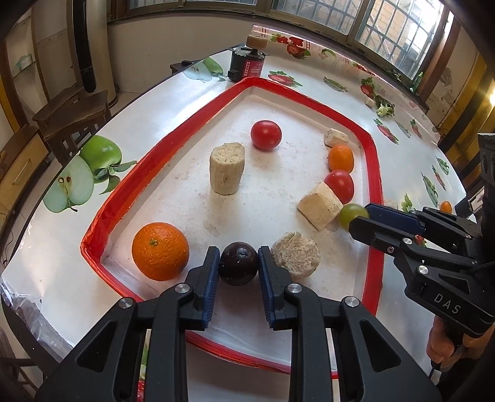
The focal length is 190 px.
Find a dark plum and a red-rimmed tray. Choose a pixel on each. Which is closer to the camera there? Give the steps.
Dark plum: at (238, 269), depth ≈ 10.6 cm
Red-rimmed tray: at (375, 167), depth ≈ 18.9 cm
Depths: 10.6 < 18.9
Closer: dark plum
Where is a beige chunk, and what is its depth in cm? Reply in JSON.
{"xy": [295, 258], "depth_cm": 11.1}
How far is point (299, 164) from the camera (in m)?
0.19
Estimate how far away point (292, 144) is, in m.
0.21
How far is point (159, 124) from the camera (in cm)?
18.8
